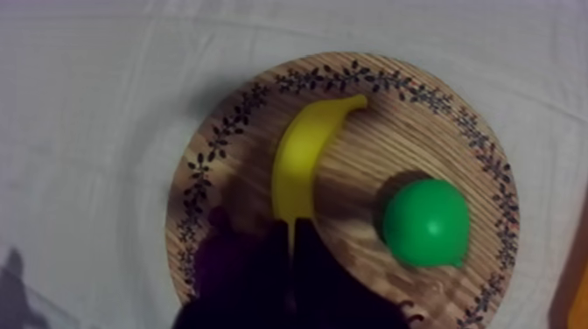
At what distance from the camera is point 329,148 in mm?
274

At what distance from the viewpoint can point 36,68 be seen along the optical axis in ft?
0.968

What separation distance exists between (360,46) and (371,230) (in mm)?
155

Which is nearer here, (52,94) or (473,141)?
(473,141)

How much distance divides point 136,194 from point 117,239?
0.049 meters

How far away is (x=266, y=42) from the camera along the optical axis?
28.1 centimetres

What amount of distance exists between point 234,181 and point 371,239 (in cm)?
12.1

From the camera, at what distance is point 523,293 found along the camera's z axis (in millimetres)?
261

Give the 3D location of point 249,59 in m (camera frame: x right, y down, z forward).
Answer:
(-0.047, -0.091, 0.281)

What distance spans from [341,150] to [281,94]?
66 mm

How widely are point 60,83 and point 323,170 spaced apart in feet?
0.964

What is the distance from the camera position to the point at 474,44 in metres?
0.273

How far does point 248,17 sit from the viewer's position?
282mm

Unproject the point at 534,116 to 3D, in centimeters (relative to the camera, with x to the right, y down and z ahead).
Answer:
(21.9, -4.7, 26.8)

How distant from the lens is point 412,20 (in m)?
0.276

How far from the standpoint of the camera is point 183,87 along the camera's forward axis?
0.928ft

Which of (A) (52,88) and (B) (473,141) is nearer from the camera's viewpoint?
(B) (473,141)

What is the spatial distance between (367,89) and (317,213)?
108 mm

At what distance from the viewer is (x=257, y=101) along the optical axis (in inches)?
10.70

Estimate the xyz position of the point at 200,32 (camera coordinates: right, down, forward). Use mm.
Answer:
(-94, -122, 284)

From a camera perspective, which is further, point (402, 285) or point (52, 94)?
point (52, 94)
